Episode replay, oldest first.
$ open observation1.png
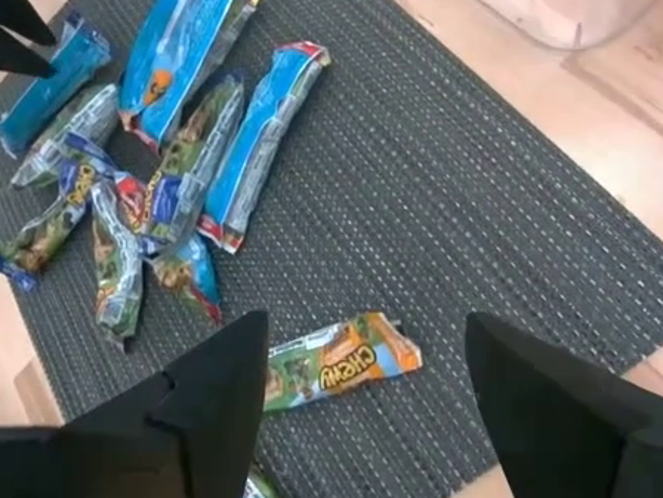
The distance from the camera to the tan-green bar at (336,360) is 24.8 centimetres.
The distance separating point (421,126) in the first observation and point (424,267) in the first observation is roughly 8.0 centimetres.
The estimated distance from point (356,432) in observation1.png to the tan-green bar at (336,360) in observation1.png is 4.4 centimetres.
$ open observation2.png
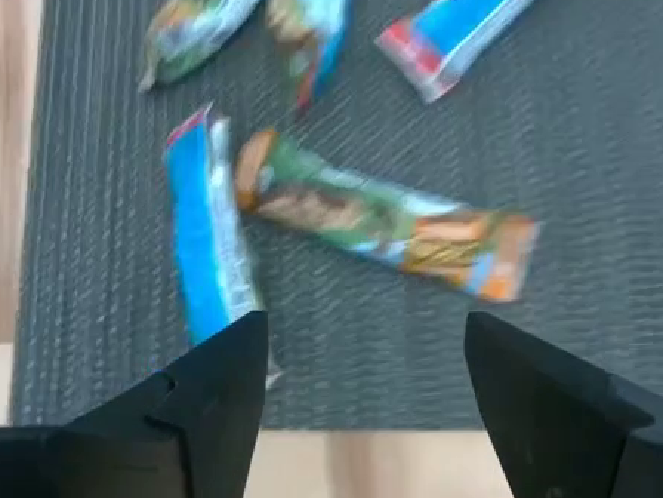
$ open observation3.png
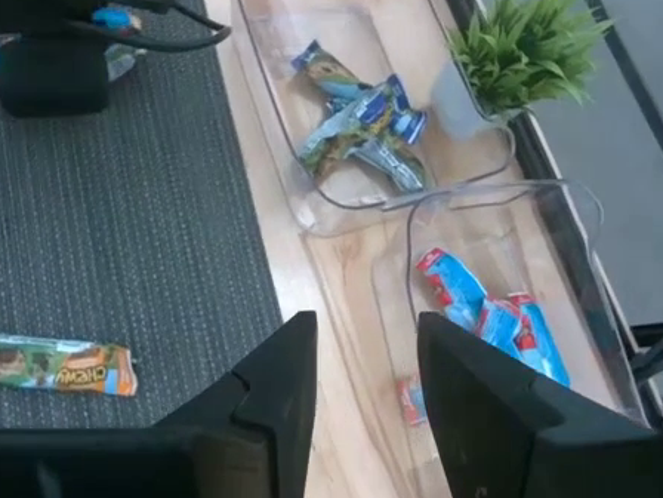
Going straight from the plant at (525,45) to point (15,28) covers 33.9 centimetres.
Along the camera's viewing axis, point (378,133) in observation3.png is 42.7 centimetres out.
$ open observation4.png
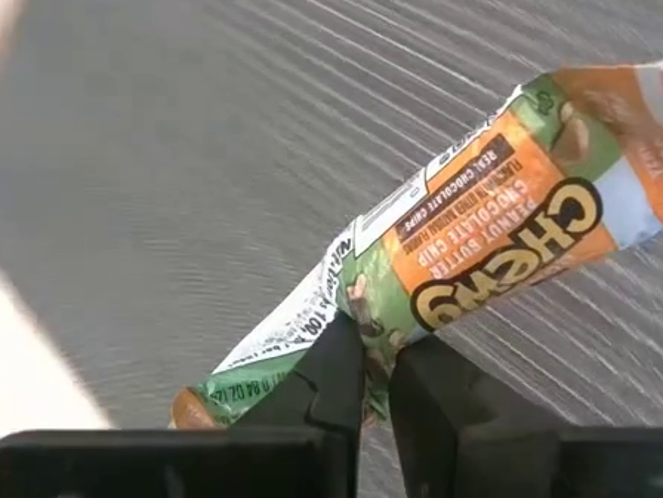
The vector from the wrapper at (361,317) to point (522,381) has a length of 10.4 centimetres.
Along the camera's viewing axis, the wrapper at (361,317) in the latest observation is 9.3 centimetres out.
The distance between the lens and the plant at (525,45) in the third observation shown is 37.2 centimetres.
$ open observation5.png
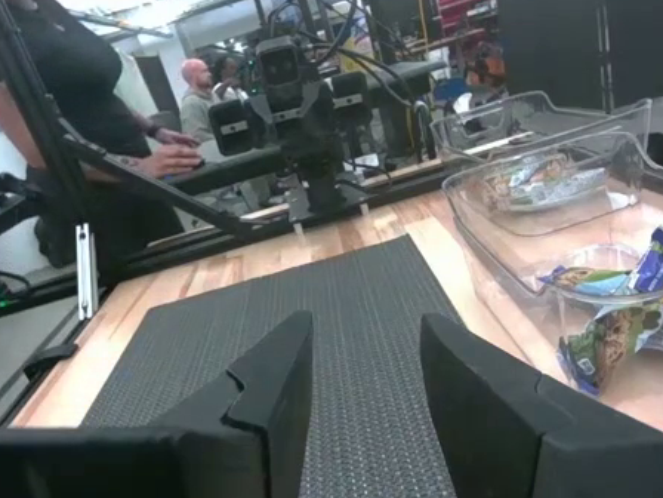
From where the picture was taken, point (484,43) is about 432.4 centimetres away.
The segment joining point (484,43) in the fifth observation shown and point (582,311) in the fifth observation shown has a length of 455.4 centimetres.
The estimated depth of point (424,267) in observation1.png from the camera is 26.0 centimetres.
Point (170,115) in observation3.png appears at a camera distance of 42.1 centimetres.
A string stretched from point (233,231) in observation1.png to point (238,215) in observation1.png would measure 1.2 centimetres.
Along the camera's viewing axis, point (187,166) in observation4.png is 23.7 centimetres out.
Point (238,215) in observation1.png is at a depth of 29.8 centimetres.
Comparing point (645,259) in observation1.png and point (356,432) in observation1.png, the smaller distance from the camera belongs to point (645,259) in observation1.png.
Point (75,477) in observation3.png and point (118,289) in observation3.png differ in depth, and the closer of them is point (75,477) in observation3.png.
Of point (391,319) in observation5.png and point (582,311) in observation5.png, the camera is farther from point (391,319) in observation5.png.
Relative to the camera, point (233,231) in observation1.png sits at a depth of 30.3 centimetres.
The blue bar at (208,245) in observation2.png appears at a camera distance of 21.0 centimetres.
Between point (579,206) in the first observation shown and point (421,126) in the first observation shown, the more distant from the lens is point (421,126) in the first observation shown.
